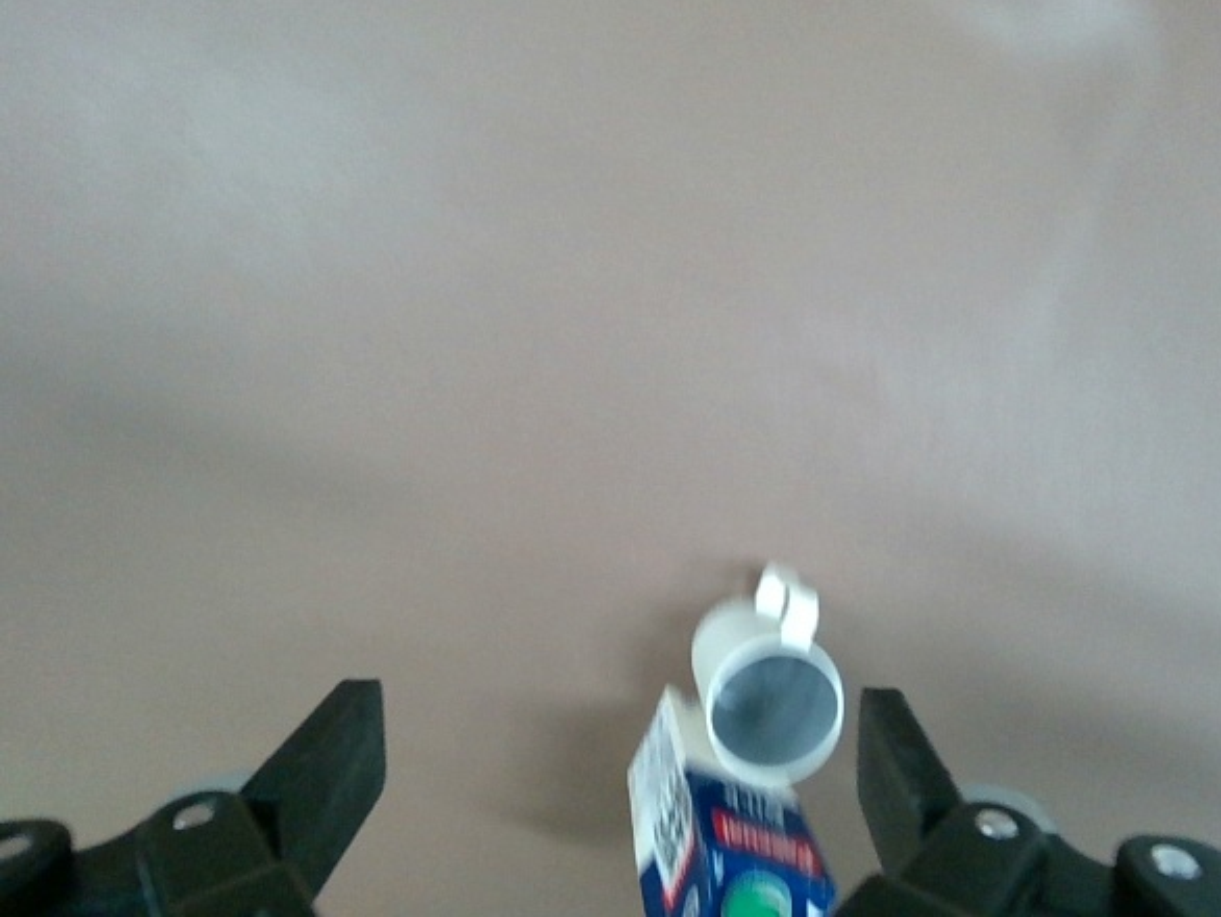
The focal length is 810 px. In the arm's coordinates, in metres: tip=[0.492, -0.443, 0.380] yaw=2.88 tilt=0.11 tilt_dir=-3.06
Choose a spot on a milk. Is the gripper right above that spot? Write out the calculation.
Milk: pixel (728, 847)
Where the gripper would land: (600, 490)
Gap right in the image ≈ 0.060 m
Gap up in the image ≈ -0.169 m
Image right, in the arm's axes = (cos(yaw), sin(yaw)) = (cos(2.88), sin(2.88)) = (-0.966, 0.259)
Image up, in the arm's axes = (-sin(yaw), cos(yaw)) = (-0.259, -0.966)
Move = gap right · image right + gap up · image up = 0.060 · (-0.966, 0.259) + (-0.169) · (-0.259, -0.966) = (-0.014, 0.179) m
Goal = tip + move = (0.492, -0.443) + (-0.014, 0.179) = (0.478, -0.264) m
Length of the move = √((-0.014)² + 0.179²) = 0.180 m
Lined up (within 0.02 m)? 0.180 ≥ 0.02, so no
